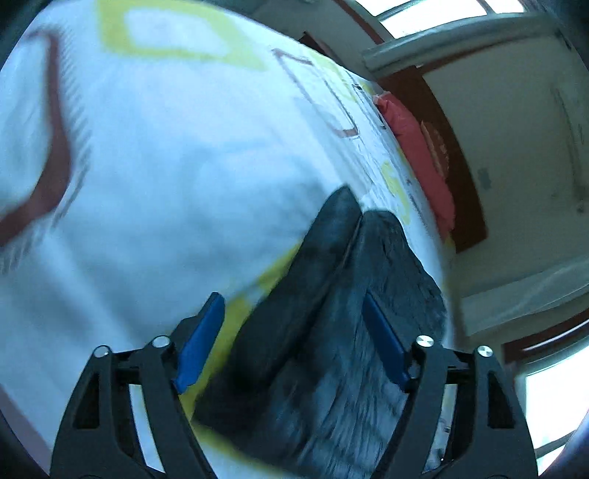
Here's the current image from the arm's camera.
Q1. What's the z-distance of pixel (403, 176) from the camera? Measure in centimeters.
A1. I'd estimate 76.4cm.

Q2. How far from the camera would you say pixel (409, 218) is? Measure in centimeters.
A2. About 60.0cm from the camera.

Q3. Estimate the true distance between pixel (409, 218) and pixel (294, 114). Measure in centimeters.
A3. Roughly 47.5cm.

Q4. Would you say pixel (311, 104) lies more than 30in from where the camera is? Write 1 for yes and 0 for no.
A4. 0

